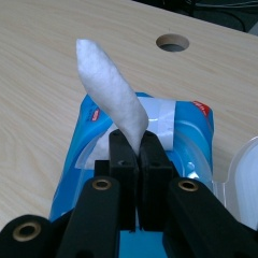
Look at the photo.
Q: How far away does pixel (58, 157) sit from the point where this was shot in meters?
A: approx. 0.235 m
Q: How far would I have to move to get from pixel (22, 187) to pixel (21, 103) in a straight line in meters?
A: approx. 0.116 m
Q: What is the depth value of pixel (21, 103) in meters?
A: approx. 0.282 m
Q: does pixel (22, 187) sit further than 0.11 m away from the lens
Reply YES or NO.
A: YES
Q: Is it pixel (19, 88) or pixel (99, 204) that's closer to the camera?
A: pixel (99, 204)
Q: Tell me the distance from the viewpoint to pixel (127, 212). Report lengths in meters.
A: approx. 0.078 m
